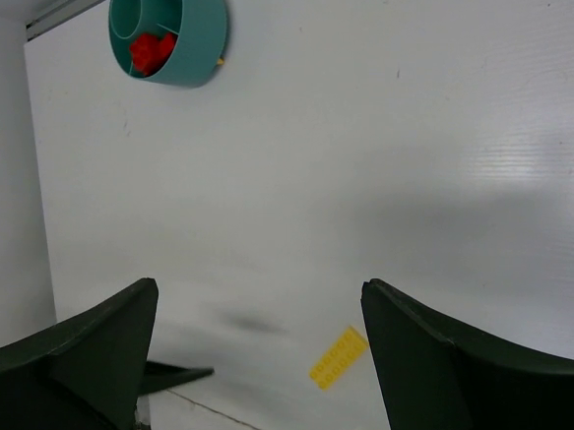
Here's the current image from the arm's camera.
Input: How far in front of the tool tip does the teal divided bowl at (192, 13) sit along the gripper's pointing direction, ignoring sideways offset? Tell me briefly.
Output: 40.0 cm forward.
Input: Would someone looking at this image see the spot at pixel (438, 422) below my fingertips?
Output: Yes.
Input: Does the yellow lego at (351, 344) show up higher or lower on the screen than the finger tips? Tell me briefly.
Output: The yellow lego at (351, 344) is lower in the picture.
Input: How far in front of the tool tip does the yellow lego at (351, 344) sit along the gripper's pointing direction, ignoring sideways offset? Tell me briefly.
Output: 12.0 cm forward.
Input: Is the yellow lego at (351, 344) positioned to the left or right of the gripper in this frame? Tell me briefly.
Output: My answer: right.
